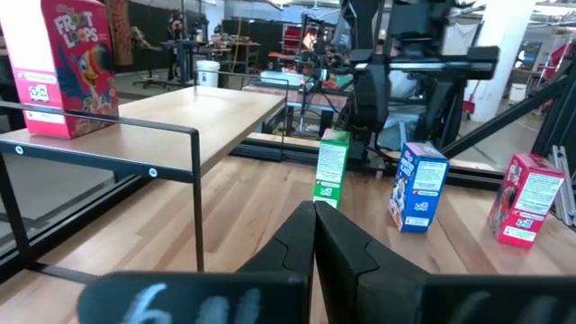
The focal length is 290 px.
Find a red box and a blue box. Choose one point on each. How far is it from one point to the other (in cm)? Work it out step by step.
Red box: pixel (533, 176), depth ~ 39.3 cm
Blue box: pixel (423, 165), depth ~ 40.4 cm
Offset across the image ~ 14.7 cm
Depth offset = 40.4 - 39.3 = 1.1 cm
Straight-line distance = sqrt(offset across the image**2 + depth offset**2) = sqrt(14.7**2 + 1.1**2) = 14.7 cm
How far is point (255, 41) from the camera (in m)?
4.267
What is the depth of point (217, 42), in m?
4.285
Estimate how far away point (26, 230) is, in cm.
33.0
